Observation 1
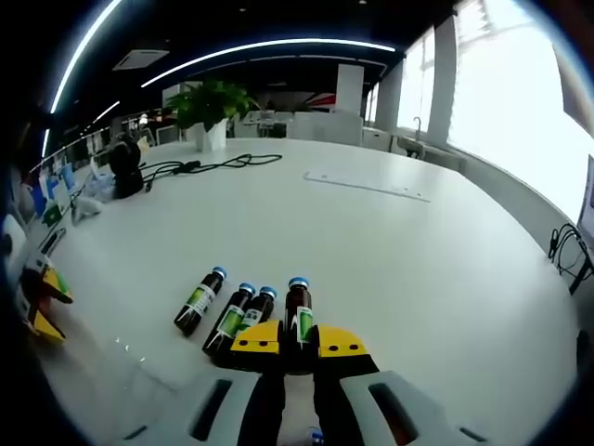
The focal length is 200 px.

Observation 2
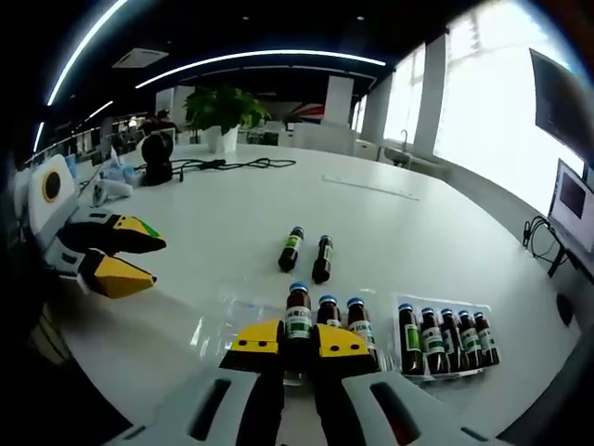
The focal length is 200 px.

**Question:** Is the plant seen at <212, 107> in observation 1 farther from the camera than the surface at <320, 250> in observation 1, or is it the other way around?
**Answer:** Of the plant seen at <212, 107> in observation 1 and the surface at <320, 250> in observation 1, the one with the larger depth is the plant seen at <212, 107> in observation 1.

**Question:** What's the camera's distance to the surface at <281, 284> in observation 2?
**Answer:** The surface at <281, 284> in observation 2 has a depth from the camera of 185 millimeters.

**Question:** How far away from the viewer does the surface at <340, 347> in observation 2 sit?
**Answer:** From where the picture was taken, the surface at <340, 347> in observation 2 is about 77 millimeters away.

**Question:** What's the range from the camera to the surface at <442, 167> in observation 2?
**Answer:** The distance from the camera to the surface at <442, 167> in observation 2 is 1482 millimeters.

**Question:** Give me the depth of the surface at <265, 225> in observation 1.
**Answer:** The camera sees the surface at <265, 225> in observation 1 at a depth of 263 millimeters.

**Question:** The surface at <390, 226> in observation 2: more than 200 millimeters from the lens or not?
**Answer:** yes

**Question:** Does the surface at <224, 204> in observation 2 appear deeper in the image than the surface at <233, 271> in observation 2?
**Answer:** yes

